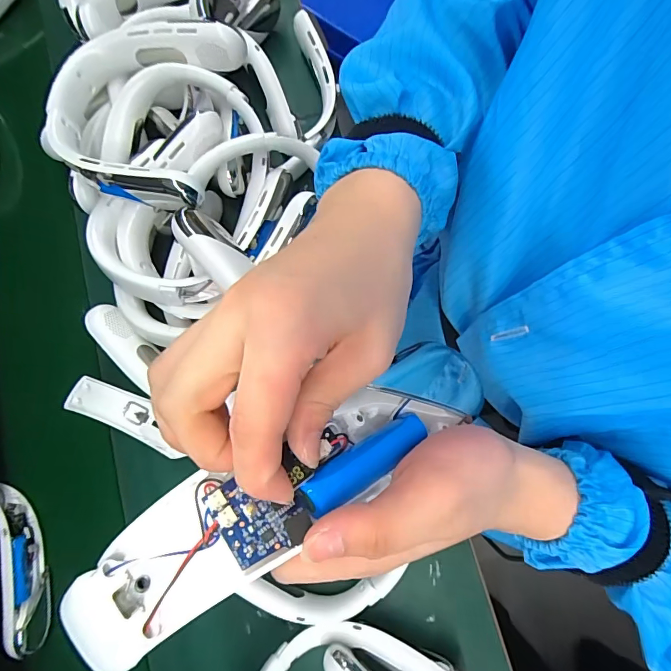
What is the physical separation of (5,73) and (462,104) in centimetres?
87.5

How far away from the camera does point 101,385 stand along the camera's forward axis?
0.509m

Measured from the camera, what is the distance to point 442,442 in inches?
6.92

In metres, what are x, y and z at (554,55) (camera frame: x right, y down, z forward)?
(0.102, -0.130, 0.199)

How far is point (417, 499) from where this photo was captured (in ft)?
0.513

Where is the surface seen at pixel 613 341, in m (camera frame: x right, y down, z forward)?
(0.116, 0.003, 0.178)

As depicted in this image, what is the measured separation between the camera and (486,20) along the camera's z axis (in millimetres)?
232

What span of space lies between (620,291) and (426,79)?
14.3 cm

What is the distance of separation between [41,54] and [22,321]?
0.462m

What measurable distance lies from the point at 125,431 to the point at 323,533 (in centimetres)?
44.7

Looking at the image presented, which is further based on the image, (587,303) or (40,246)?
(40,246)

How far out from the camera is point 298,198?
45.1 centimetres

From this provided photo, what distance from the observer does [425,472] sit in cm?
16.4

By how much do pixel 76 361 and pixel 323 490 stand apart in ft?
2.340

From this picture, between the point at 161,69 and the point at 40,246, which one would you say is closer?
the point at 161,69

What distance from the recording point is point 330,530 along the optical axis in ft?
0.504

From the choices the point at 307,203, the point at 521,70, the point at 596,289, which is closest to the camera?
the point at 596,289

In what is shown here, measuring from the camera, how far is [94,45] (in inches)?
18.54

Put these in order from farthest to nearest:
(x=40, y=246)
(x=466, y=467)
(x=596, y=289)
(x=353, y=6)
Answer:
(x=353, y=6), (x=40, y=246), (x=596, y=289), (x=466, y=467)

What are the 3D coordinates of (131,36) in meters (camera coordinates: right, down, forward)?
(-0.228, -0.334, 0.478)

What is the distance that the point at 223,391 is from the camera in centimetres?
14.9

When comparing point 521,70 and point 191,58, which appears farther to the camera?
point 191,58

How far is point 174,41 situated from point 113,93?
11.4cm
